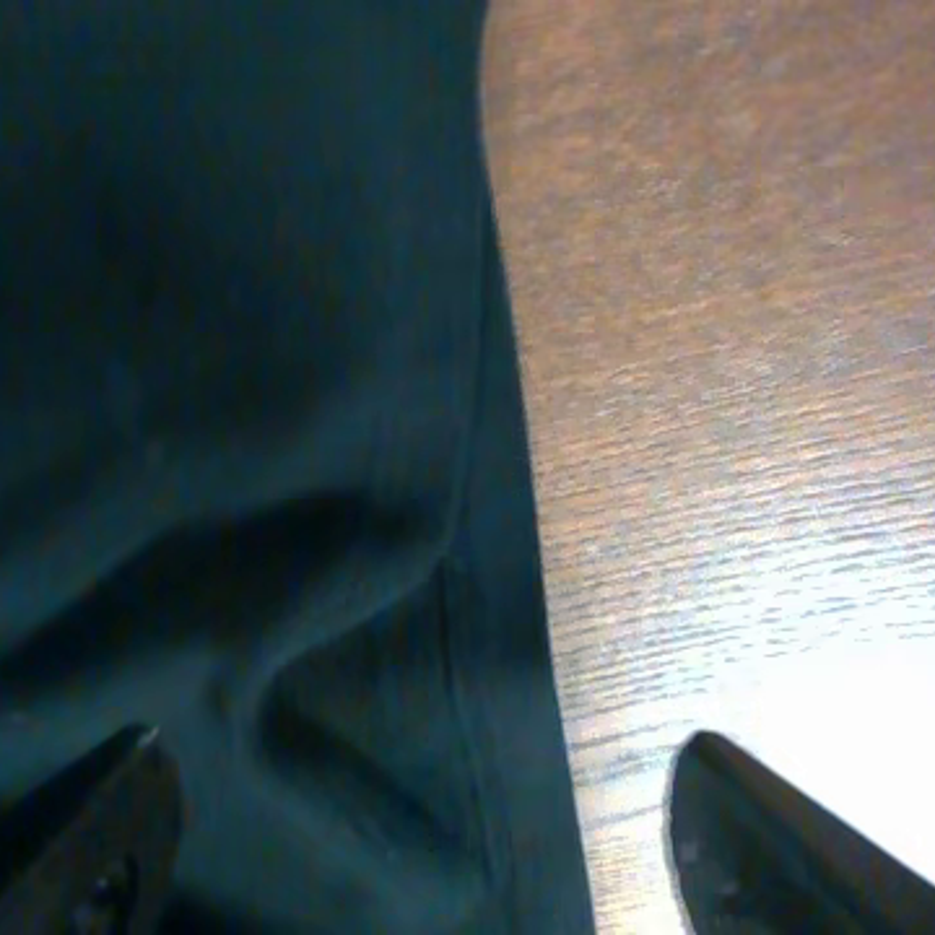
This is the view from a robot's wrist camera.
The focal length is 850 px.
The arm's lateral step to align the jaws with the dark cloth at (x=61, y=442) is 2.9 inches left.
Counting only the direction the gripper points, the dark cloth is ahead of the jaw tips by 3.4 inches.
